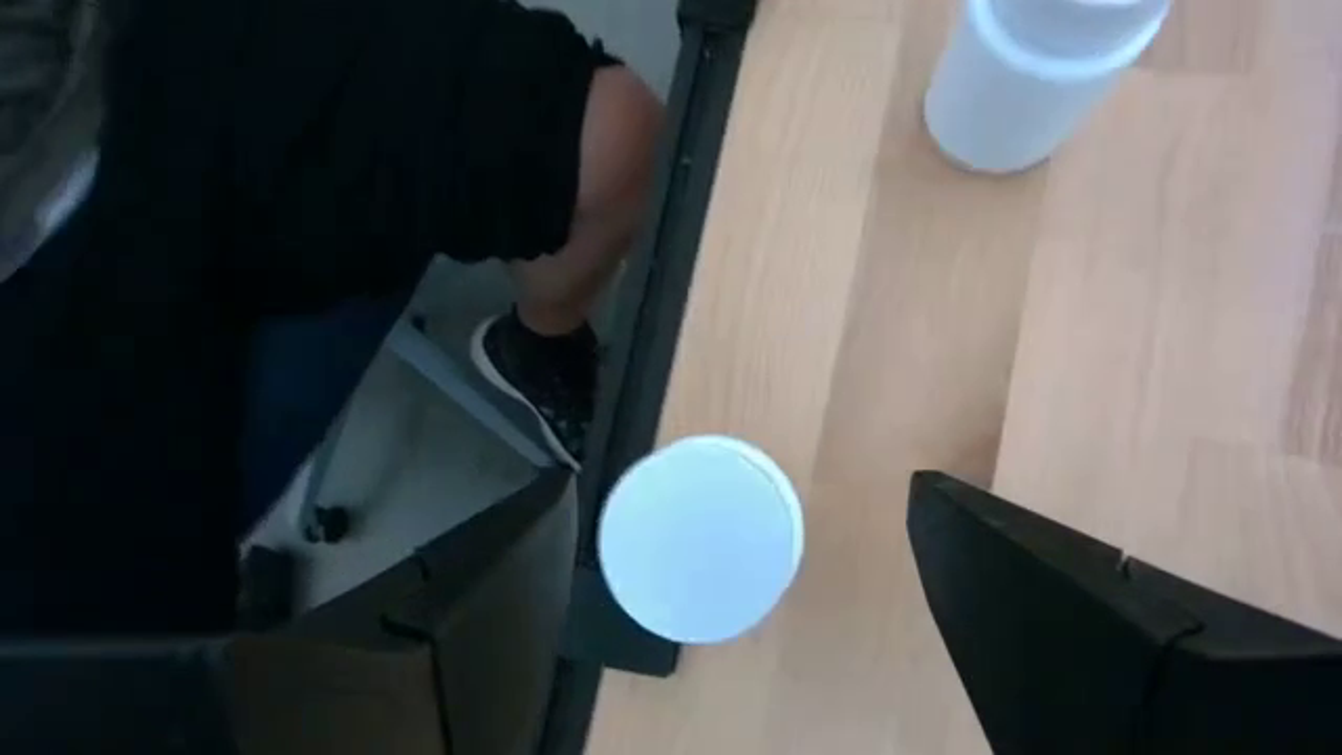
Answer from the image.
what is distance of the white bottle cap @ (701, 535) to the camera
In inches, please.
4.8 inches
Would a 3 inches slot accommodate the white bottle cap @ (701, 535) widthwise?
yes
